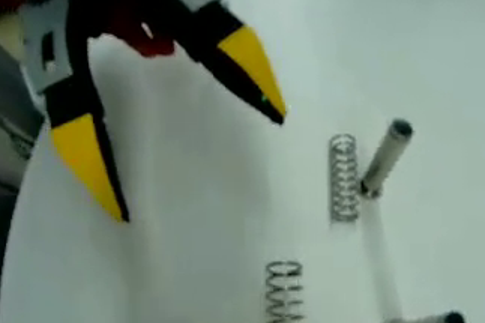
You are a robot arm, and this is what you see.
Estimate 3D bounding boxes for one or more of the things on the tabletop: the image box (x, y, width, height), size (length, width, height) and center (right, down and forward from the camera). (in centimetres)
silver metal cylinder: [360, 119, 53, 81], [1.1, 1.1, 5.8], [7.2, 0.1, 15.2] cm

